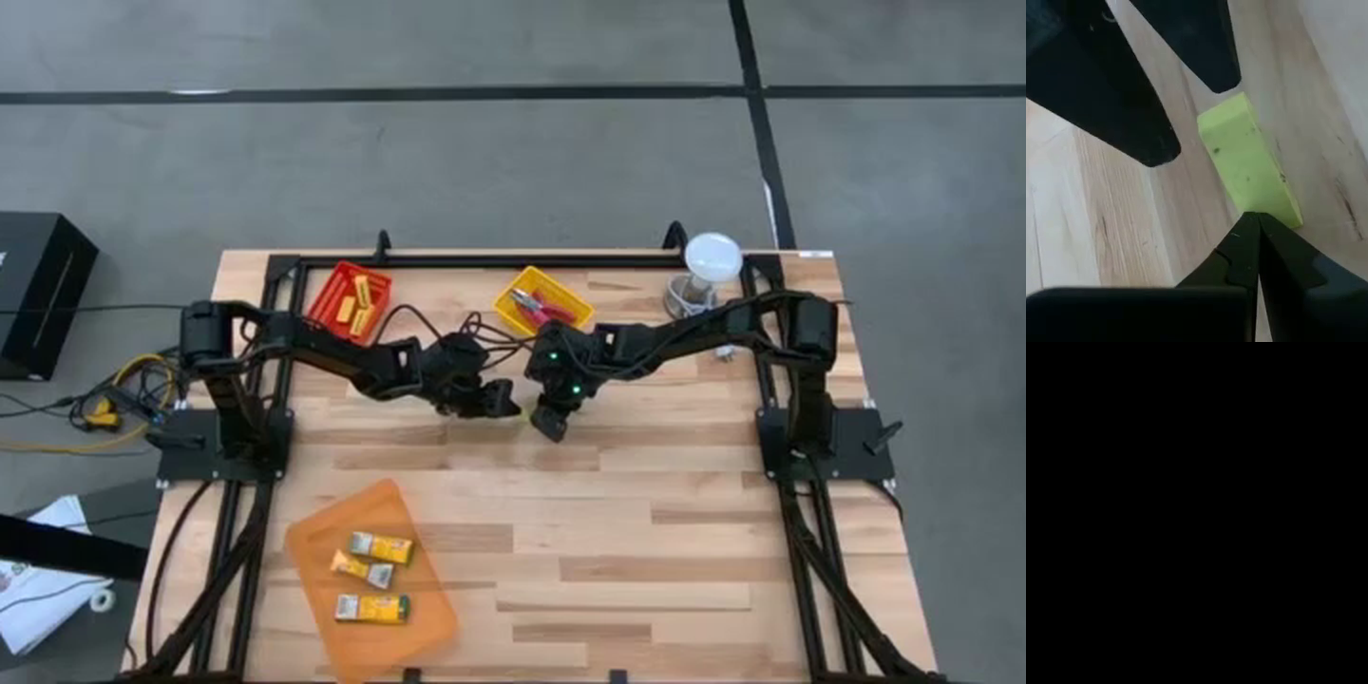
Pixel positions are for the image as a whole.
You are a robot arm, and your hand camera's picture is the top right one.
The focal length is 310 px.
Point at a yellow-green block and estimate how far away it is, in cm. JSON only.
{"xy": [1247, 160], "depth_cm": 10.3}
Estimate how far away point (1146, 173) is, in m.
0.15
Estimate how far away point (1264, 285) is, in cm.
9.3
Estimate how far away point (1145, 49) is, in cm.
16.1
